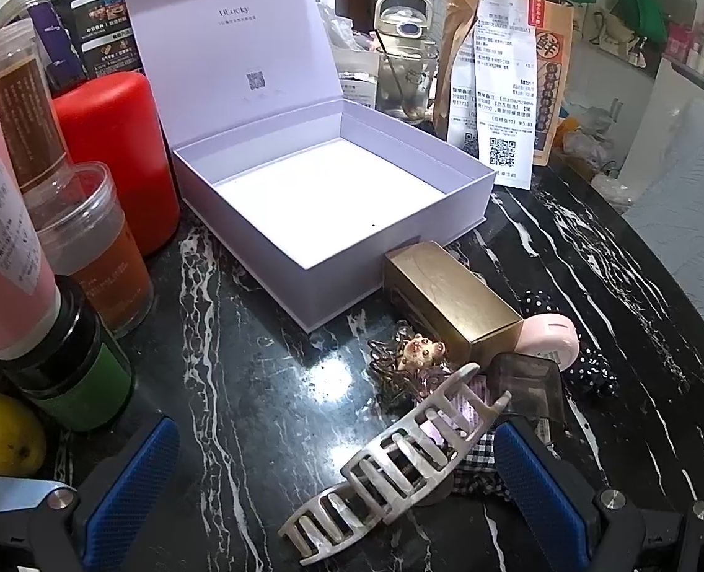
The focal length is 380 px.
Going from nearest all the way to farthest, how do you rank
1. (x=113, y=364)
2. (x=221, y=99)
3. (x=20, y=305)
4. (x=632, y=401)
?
(x=20, y=305)
(x=113, y=364)
(x=632, y=401)
(x=221, y=99)

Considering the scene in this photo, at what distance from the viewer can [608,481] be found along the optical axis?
0.620ft

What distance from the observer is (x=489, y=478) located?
7.11 inches

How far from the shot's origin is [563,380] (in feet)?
0.804

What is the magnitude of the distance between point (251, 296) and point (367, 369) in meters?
0.105

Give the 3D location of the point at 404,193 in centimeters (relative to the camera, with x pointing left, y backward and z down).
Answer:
(-5.5, -38.5, -9.6)

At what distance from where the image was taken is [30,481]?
13.3 centimetres

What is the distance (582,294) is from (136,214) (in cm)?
39.7

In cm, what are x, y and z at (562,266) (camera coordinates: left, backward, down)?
(-20.6, -33.2, -2.1)

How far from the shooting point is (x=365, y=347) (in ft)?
0.845

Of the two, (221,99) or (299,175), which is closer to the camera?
(221,99)

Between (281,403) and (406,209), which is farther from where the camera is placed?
(406,209)

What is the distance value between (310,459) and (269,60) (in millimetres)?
391

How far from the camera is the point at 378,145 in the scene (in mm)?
430

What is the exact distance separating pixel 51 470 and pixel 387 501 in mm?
214

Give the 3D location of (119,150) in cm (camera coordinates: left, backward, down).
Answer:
(16.9, -23.0, -10.3)

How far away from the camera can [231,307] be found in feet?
0.896

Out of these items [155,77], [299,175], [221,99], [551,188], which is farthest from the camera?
[551,188]

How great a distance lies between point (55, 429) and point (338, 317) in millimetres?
223

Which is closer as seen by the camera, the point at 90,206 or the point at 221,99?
the point at 90,206

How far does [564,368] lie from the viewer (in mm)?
229

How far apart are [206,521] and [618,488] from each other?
0.265 m

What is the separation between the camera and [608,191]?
138.4 centimetres
